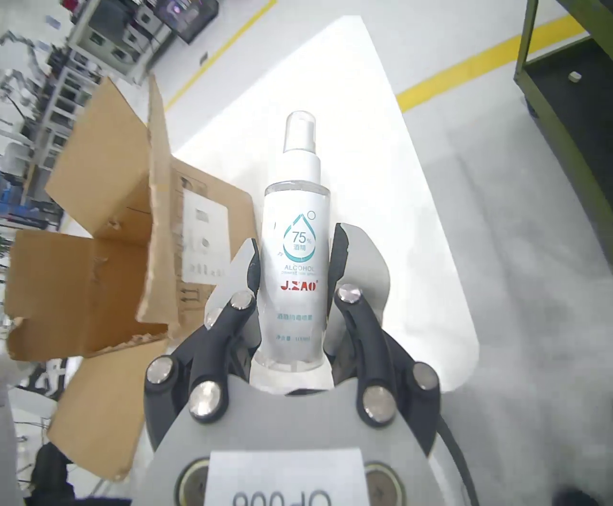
Prompt: How much distance separates the camera from the spot at (259, 371)? Give it in centimeters. Spell it out.
Response: thirty-seven centimetres

Prompt: How far would I have to move to get from the tabletop at (406, 216) to the spot at (408, 41) in a straight line? Give it in centimeters. Spell it out.
Response: one hundred sixteen centimetres

Prompt: depth from camera for the tabletop at (406, 216)
Give it in centimeters. Spell it out.
Response: twenty-seven centimetres

Prompt: How far is the spray bottle at (297, 211) from me, looking through this camera? Give it in centimeters. Spell it out.
Response: eleven centimetres

Prompt: Need depth of the spot at (414, 392) from the camera. Give it in centimeters. Spell it out.
Response: six centimetres

Prompt: How far away from the viewer does the spot at (57, 76) sit? Give it in centimeters. Spell it out.
Response: three hundred fifty-one centimetres

Prompt: closest to cam between the spot at (412, 221) and the spot at (112, 12)?
Response: the spot at (412, 221)

